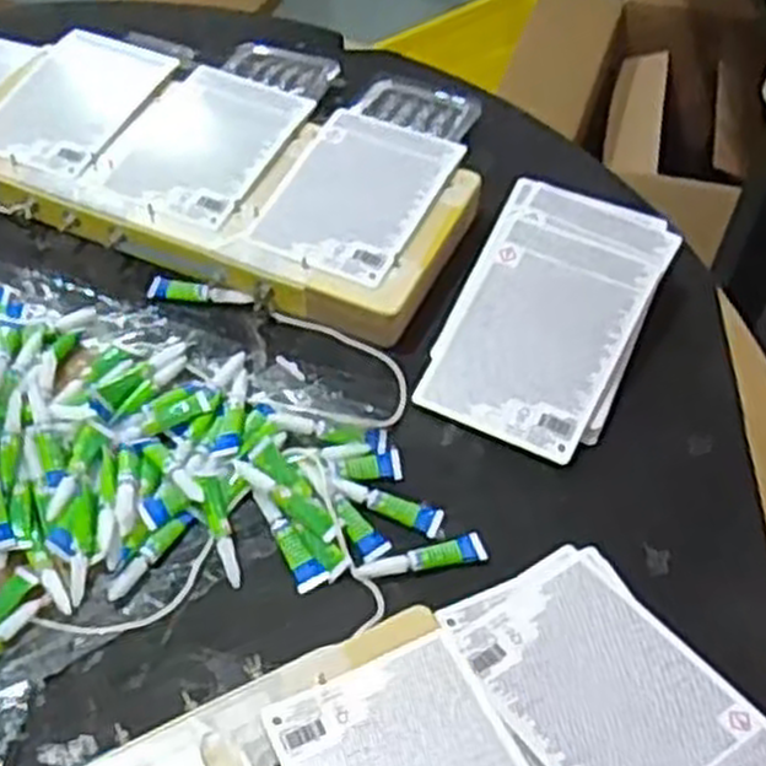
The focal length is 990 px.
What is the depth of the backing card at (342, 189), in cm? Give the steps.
Opposite edges: (397, 124), (305, 269)
Physical size ≈ 13.4 cm
Apparent size = √((397 - 305)² + (269 - 124)²) = 172 px
Distance from the camera = focal length × physical size / apparent size = 990 × 13.4 / 172 = 77.1 cm
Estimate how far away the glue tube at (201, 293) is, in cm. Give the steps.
Opposite edges: (147, 288), (254, 298)
Physical size ≈ 8.3 cm
Apparent size = √((254 - 147)² + (298 - 288)²) = 107 px
Distance from the camera = focal length × physical size / apparent size = 990 × 8.3 / 107 = 76.8 cm
